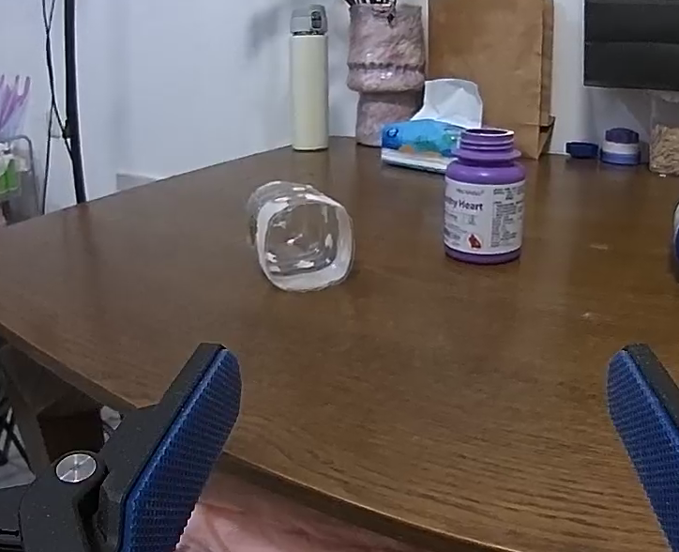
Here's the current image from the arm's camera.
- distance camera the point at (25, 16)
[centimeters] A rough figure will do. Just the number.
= 168
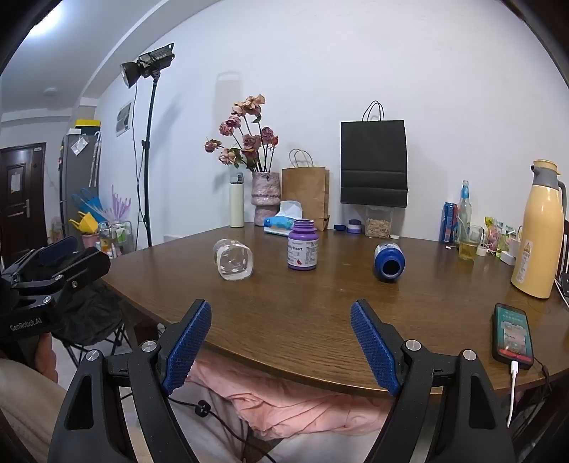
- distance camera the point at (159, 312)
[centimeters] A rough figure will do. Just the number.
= 27
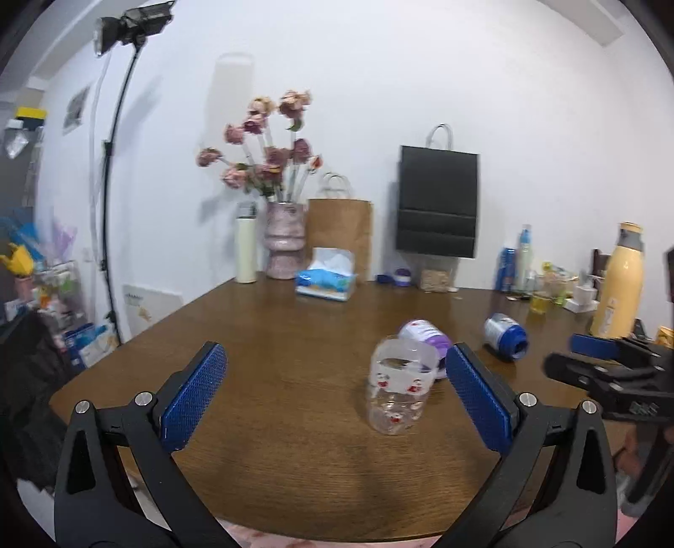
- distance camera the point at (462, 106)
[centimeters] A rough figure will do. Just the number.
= 74
